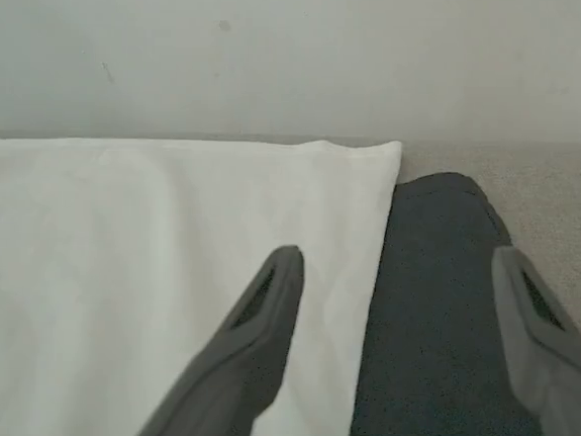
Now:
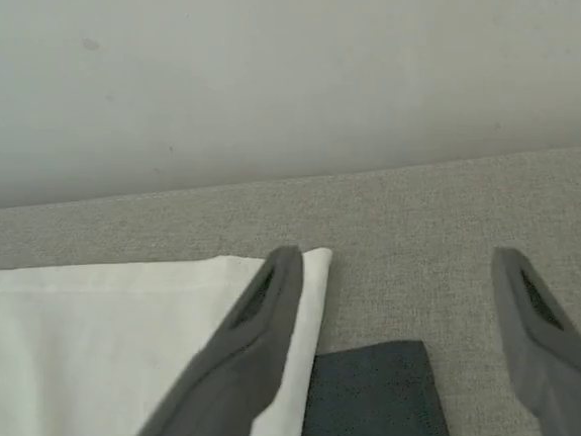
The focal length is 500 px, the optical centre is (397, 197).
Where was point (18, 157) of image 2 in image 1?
[112, 115]
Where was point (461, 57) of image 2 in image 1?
[494, 72]
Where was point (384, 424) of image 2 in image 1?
[455, 212]
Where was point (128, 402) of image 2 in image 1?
[243, 196]
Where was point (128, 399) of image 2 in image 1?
[243, 194]
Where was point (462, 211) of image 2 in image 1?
[498, 146]
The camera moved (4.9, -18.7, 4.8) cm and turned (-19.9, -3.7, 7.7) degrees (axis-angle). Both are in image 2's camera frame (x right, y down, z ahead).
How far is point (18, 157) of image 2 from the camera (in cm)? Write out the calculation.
Same point in image 1: (112, 115)
Lens distortion: small
Without the rotation = (112, 115) rotated by (19.9, 3.7, -7.7) degrees = (104, -32)
Disparity in y = -32 − 157 = -189 px
Pixels from centre = -32 − 197 = -229 px
Depth = (focal length × move down − pixels from centre × move ahead) / disparity = (500 × (-18.7) − (-229) × 4.8) / (-189) = (-9350 − (-1099.2)) / (-189) = -8250.8 / (-189) = 43.7 cm
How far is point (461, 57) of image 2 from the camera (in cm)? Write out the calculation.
Same point in image 1: (494, 72)
Lens distortion: small
Without the rotation = (494, 72) rotated by (19.9, 3.7, -7.7) degrees = (514, -161)
Disparity in y = -161 − 57 = -218 px
Pixels from centre = -161 − 197 = -358 px
Depth = (focal length × move down − pixels from centre × move ahead) / disparity = (500 × (-18.7) − (-358) × 4.8) / (-218) = (-9350 − (-1718.4)) / (-218) = -7631.6 / (-218) = 35.0 cm
